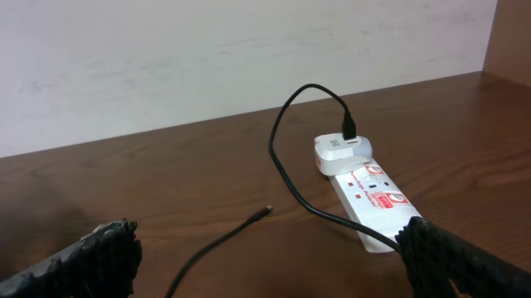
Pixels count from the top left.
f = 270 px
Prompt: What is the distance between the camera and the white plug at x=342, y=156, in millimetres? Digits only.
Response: 330

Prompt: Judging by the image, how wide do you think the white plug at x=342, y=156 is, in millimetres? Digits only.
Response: 69

